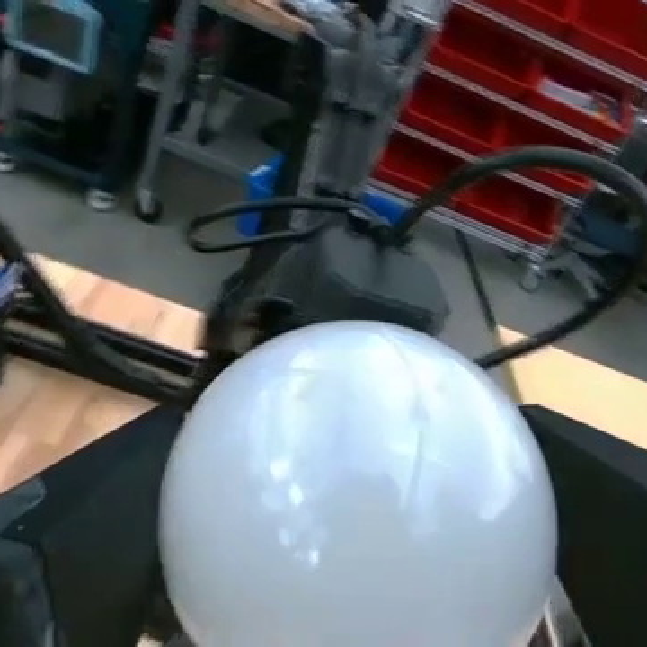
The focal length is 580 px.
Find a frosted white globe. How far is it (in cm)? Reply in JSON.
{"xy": [358, 513], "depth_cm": 8.0}
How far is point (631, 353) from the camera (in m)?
3.072
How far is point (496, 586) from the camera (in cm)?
8.1
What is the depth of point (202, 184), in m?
2.934
